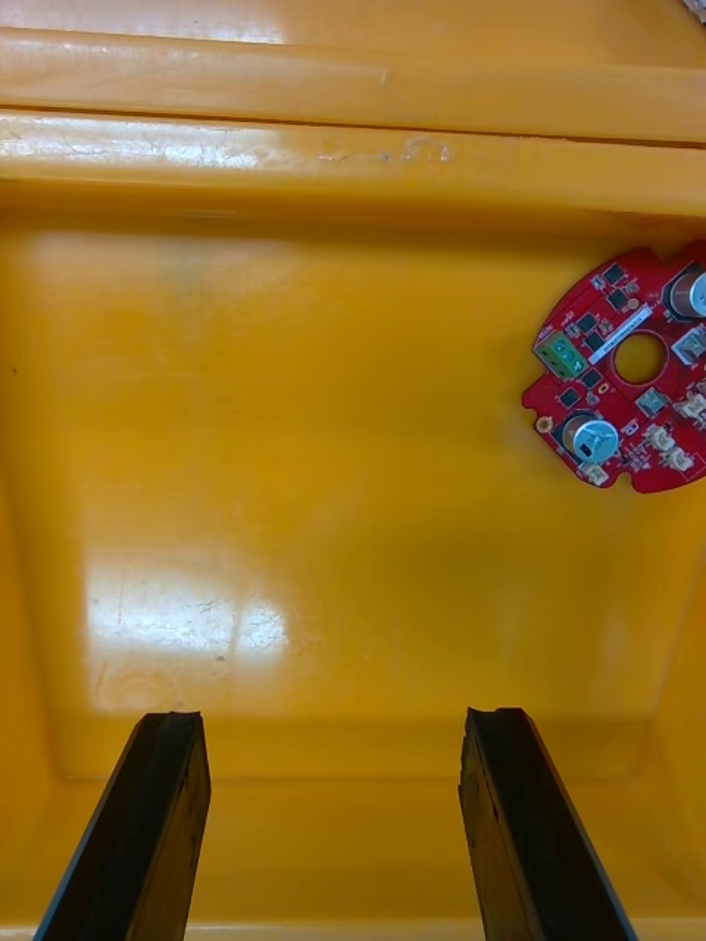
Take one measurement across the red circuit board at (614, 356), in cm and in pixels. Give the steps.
True size ≈ 8.3 cm
Opposite edges: (614, 259), (614, 482)
Size in the image = 482 − 259 = 223 px
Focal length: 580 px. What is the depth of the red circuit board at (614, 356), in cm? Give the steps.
Distance = focal length × true size / size in the image = 580 × 8.3 / 223 = 21.6 cm
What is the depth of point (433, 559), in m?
0.250
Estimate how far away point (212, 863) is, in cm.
26.1
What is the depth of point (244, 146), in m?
0.137
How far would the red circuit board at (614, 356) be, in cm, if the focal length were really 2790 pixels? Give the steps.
Distance = focal length × true size / size in the image = 2790 × 8.3 / 223 = 103.8 cm
